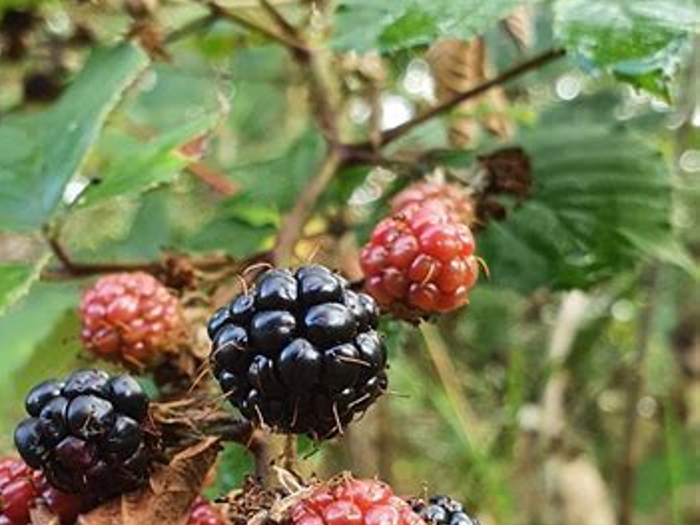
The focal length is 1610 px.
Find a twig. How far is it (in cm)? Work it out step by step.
Pixel: (465, 96)
Opposite edges: (353, 154), (561, 48)
Size in pixels = sqrt((561 - 353)^2 + (154 - 48)^2) = 233 px
Real size: about 2.9 cm
Depth = focal length * real size / size in pixels = 1610 * 2.9 / 233 = 20.0 cm
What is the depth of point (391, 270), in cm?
17.4
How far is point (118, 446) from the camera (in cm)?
16.1
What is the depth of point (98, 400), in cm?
16.0
